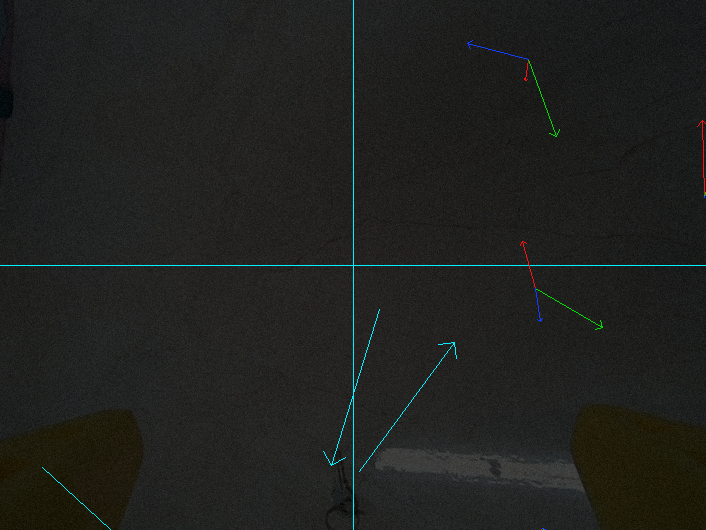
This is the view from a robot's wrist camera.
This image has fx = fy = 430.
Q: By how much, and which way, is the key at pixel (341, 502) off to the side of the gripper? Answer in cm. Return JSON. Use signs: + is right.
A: {"right_cm": -0.5}
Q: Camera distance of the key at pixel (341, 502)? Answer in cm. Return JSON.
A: {"result_cm": 20.1}
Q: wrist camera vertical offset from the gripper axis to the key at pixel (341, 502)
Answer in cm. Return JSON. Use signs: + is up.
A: {"up_cm": -11.5}
